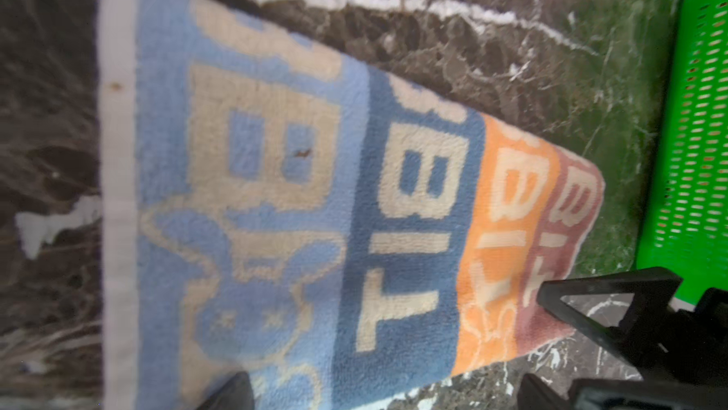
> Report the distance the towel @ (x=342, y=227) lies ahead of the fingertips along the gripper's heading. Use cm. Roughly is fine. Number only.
4
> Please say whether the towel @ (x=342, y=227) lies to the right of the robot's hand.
No
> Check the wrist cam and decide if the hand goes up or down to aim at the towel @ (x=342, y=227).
up
